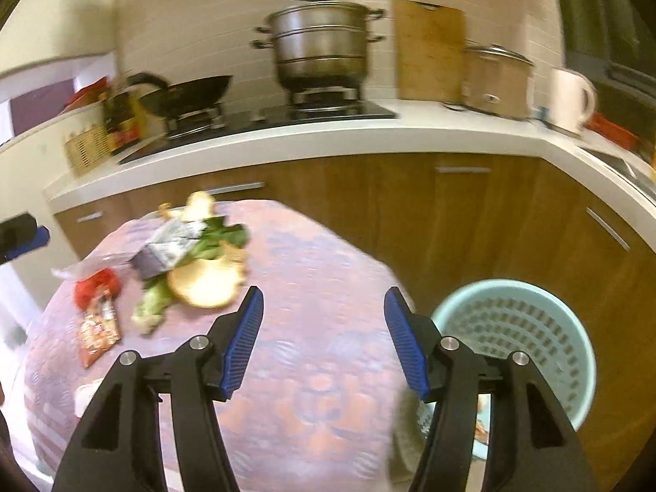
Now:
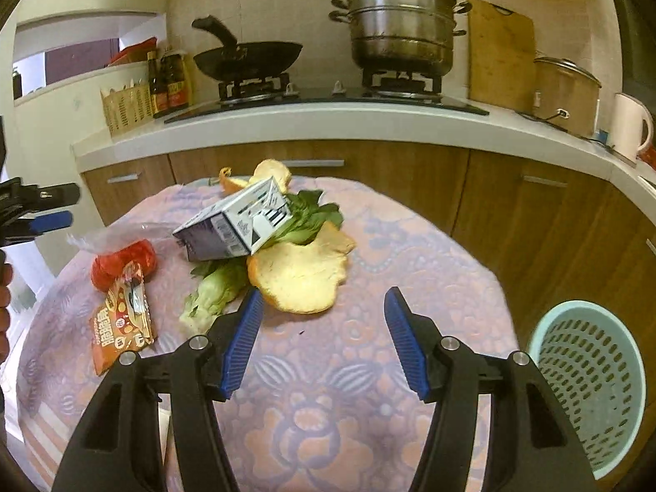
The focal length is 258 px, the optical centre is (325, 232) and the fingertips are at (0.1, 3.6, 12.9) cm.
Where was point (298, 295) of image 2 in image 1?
[206, 295]
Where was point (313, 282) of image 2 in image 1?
[217, 285]
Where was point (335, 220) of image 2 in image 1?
[239, 237]
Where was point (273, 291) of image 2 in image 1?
[187, 294]
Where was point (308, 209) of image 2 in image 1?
[217, 231]
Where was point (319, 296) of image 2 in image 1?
[221, 295]
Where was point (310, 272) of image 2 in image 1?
[217, 278]
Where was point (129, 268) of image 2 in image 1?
[100, 289]
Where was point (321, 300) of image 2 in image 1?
[222, 298]
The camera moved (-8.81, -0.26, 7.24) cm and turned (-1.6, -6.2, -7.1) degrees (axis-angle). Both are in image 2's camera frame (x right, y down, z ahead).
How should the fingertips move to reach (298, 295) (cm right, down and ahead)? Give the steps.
In image 1: (206, 295)
Lens distortion: too large to triangulate
Depth by eye ≈ 20.5 cm
Right of the camera = (x - centre x) · depth / focal length = (298 - 325) · 20.5 / 258 = -2.1 cm
Down from the camera = (y - centre y) · depth / focal length = (295 - 232) · 20.5 / 258 = 5.0 cm
From the fingertips = (right, down, depth) - fingertips = (-2.1, 5.0, 20.5) - (0.1, 3.6, 12.9) = (-2.2, 1.4, 7.6) cm
If I closed now, would that point be between the fingertips? no
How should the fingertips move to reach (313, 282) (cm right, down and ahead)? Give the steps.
In image 1: (217, 285)
Lens distortion: too large to triangulate
Depth by eye ≈ 21.7 cm
Right of the camera = (x - centre x) · depth / focal length = (313 - 325) · 21.7 / 258 = -1.0 cm
Down from the camera = (y - centre y) · depth / focal length = (282 - 232) · 21.7 / 258 = 4.2 cm
From the fingertips = (right, down, depth) - fingertips = (-1.0, 4.2, 21.7) - (0.1, 3.6, 12.9) = (-1.1, 0.6, 8.8) cm
If I closed now, would that point be between the fingertips? no
